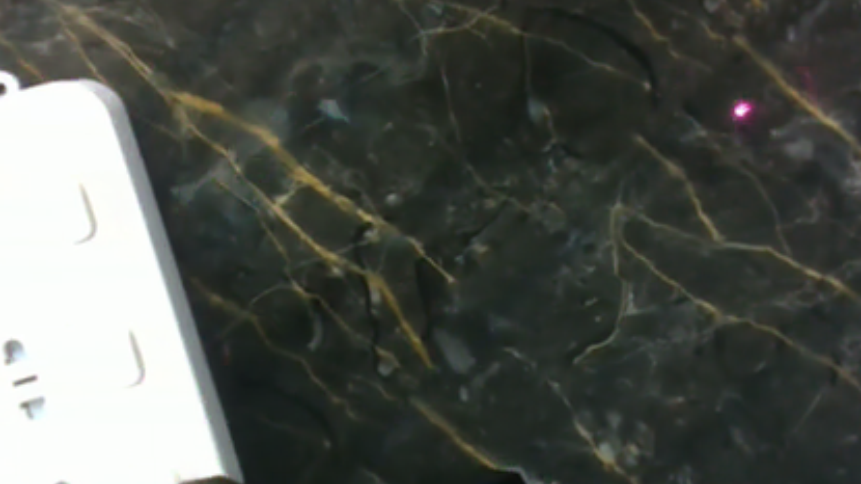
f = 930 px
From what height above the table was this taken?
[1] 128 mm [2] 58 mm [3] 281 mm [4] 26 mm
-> 3
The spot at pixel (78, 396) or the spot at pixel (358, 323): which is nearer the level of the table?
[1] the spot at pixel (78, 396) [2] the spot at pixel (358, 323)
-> 2
